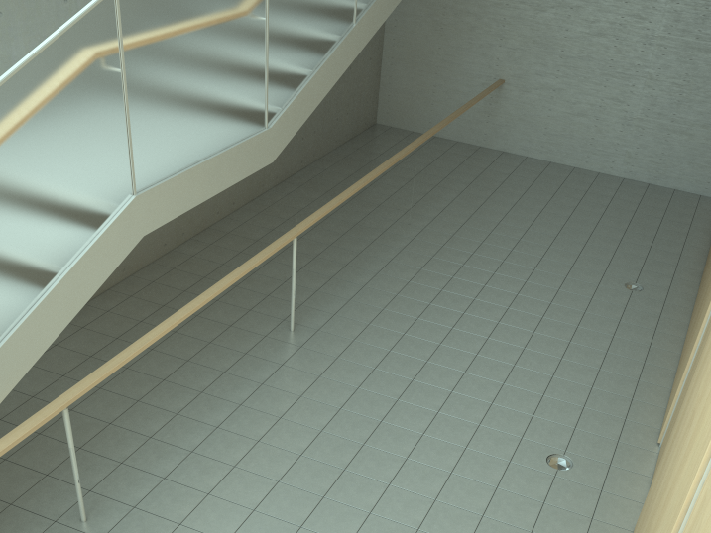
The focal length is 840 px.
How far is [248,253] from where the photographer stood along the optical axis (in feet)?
27.6

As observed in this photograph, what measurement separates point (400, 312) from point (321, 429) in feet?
6.39

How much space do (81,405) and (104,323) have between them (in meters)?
1.18

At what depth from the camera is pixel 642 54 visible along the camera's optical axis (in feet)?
35.7

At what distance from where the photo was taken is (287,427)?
5.84 meters

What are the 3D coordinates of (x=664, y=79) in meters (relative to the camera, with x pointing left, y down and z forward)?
(-3.68, -2.13, 10.85)

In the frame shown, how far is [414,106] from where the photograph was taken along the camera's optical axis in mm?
12256

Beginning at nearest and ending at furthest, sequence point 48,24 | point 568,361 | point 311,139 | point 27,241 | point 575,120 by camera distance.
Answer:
point 27,241
point 48,24
point 568,361
point 311,139
point 575,120

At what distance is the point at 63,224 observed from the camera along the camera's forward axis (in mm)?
4452

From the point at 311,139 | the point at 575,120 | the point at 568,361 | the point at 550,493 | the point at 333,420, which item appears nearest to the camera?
the point at 550,493

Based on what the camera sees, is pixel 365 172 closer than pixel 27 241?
No

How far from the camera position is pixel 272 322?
7197mm

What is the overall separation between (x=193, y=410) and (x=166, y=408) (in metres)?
0.19

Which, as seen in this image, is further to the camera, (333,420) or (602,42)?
(602,42)

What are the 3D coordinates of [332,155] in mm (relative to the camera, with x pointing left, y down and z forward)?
(278, -1316, 11201)

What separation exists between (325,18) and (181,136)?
1.95m

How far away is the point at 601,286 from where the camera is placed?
8374 mm

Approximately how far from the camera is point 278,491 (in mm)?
5194

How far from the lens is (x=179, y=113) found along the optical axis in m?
5.24

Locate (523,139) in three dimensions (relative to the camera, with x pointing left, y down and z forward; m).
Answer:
(-2.20, -1.59, 11.79)

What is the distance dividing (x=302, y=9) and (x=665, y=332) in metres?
4.05

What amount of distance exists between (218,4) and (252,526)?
3.03 meters
